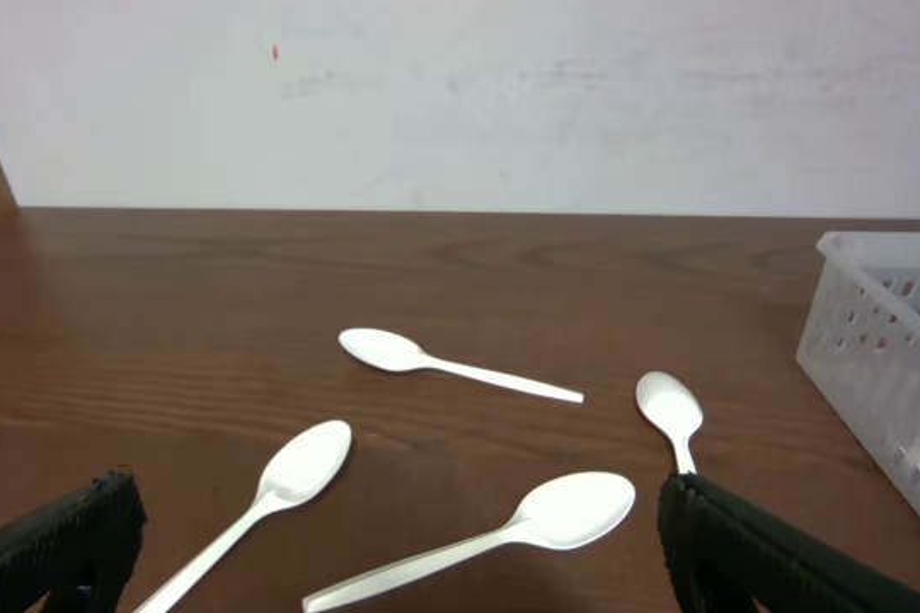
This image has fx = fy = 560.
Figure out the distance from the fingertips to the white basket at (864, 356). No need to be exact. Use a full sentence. From the fingertips, the distance to the white basket at (864, 356) comes to 33 cm.
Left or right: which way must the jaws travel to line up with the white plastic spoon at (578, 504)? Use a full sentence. In the photo, the white plastic spoon at (578, 504) is found to the right of the gripper.
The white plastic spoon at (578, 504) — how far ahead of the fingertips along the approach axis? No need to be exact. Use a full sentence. Looking down the gripper's axis, the fingertips are behind the white plastic spoon at (578, 504) by 13 cm.
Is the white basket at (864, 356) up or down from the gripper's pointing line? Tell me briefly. Go down.
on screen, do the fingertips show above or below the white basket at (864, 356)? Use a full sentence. In the picture, the fingertips are below the white basket at (864, 356).
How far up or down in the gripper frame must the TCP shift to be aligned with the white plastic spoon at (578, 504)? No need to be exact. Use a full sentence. On the wrist cam picture, the white plastic spoon at (578, 504) is away from where the fingers aim, vertically, by 14 cm down.
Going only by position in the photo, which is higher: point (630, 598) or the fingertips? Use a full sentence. The fingertips are higher in the photo.
